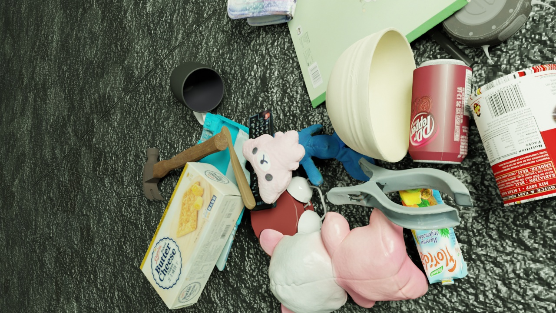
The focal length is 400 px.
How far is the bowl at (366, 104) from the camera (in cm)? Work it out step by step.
Edge pixels: (387, 28), (374, 158)
Actual size ≈ 15.5 cm
Apparent size = √((387 - 374)² + (158 - 28)²) = 131 px
Depth = focal length × actual size / apparent size = 400 × 15.5 / 131 = 47.3 cm
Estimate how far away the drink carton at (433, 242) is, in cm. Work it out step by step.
Edge pixels: (416, 188), (452, 284)
Actual size ≈ 12.0 cm
Apparent size = √((452 - 416)² + (284 - 188)²) = 103 px
Depth = focal length × actual size / apparent size = 400 × 12.0 / 103 = 46.6 cm
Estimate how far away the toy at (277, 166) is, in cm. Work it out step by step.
Edge pixels: (249, 139), (275, 201)
Actual size ≈ 9.2 cm
Apparent size = √((275 - 249)² + (201 - 139)²) = 67 px
Depth = focal length × actual size / apparent size = 400 × 9.2 / 67 = 54.9 cm
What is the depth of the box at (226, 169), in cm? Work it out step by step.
Edge pixels: (219, 114), (222, 270)
Actual size ≈ 27.3 cm
Apparent size = √((222 - 219)² + (270 - 114)²) = 156 px
Depth = focal length × actual size / apparent size = 400 × 27.3 / 156 = 70.0 cm
